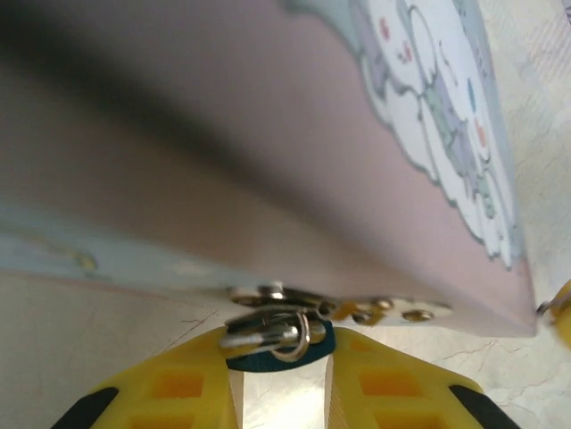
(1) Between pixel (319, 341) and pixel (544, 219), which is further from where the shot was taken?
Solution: pixel (544, 219)
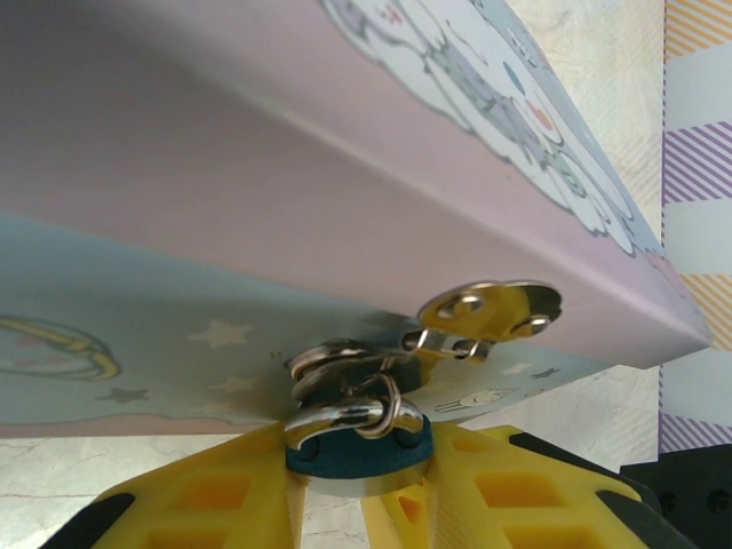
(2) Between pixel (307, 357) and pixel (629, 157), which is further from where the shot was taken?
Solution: pixel (629, 157)
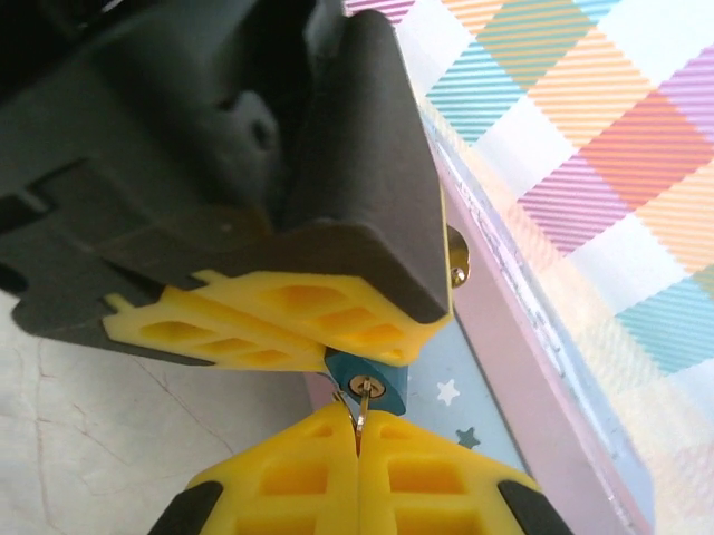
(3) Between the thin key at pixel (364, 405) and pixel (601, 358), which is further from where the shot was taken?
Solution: pixel (601, 358)
